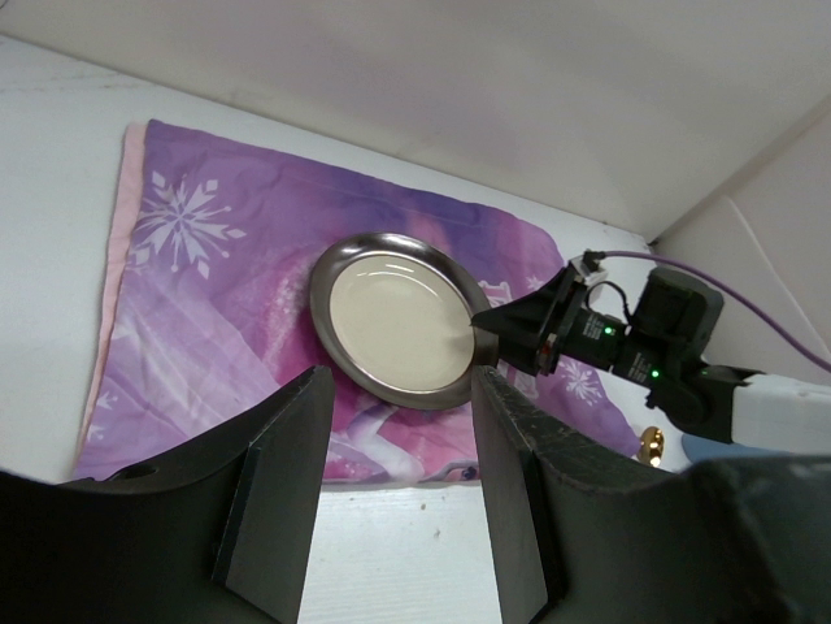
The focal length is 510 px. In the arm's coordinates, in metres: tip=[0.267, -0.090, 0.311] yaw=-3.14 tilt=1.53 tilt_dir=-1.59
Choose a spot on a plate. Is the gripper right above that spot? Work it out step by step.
Plate: at (394, 304)
Going straight down, the gripper lands at: (226, 562)
Gap right in the picture ≈ 0.123 m
Gap up in the picture ≈ 0.276 m
Picture right, in the arm's axes = (cos(yaw), sin(yaw)) = (cos(-3.14), sin(-3.14)) = (-1.000, -0.002)
Picture up, in the arm's axes = (-sin(yaw), cos(yaw)) = (0.002, -1.000)
Move = gap right × picture right + gap up × picture up = 0.123 × (-1.000, -0.002) + 0.276 × (0.002, -1.000) = (-0.122, -0.276) m
Goal = tip + move = (0.267, -0.090) + (-0.122, -0.276) = (0.145, -0.366) m
Length of the move = √((-0.122)² + (-0.276)²) = 0.302 m
Lined up (within 0.02 m)? 0.302 ≥ 0.02, so no
